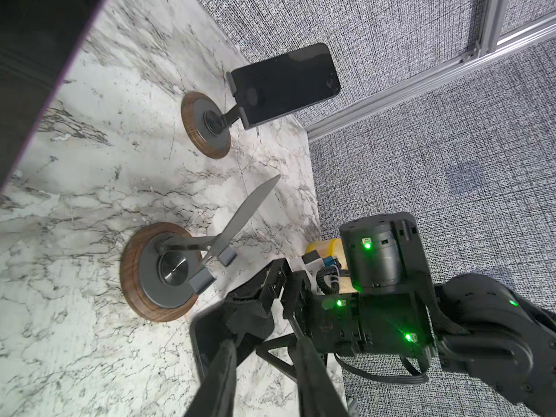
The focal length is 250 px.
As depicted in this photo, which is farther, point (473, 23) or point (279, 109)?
point (473, 23)

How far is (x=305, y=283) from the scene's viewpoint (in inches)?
10.34

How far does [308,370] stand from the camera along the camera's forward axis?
7.1cm

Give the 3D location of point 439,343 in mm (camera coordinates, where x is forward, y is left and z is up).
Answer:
(196, -122, -96)

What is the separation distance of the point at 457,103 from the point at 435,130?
7.9cm

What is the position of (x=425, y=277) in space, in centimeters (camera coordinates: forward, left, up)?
(20.9, -11.9, -5.2)

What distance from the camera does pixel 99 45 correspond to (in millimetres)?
237

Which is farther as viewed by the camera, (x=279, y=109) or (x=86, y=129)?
(x=279, y=109)

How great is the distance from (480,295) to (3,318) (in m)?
0.326

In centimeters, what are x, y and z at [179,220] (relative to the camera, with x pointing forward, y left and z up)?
(27.5, 11.2, -1.3)

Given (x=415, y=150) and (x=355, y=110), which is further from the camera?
(x=355, y=110)

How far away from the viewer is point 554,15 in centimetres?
58.3

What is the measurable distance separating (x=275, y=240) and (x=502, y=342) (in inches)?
12.61

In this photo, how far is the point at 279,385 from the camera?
36.5cm

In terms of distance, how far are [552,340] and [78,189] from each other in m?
0.359

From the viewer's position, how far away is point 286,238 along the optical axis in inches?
19.49

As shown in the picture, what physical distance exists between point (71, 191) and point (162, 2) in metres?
0.294

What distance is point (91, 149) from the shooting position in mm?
209

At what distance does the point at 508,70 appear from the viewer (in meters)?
0.627

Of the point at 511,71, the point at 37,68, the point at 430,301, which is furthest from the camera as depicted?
the point at 511,71

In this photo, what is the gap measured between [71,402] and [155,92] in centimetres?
28.4

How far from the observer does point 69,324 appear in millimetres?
169

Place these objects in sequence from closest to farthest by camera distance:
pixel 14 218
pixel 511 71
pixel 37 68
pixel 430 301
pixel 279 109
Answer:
pixel 37 68 < pixel 14 218 < pixel 430 301 < pixel 279 109 < pixel 511 71
